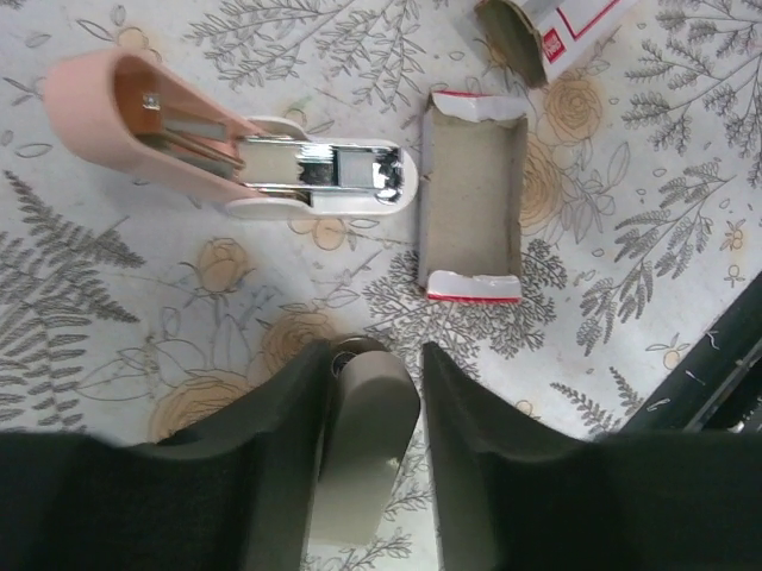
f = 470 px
Is the pale-pink stapler seen at (120, 110) left or right of the robot hand?
Options: left | right
Answer:
left
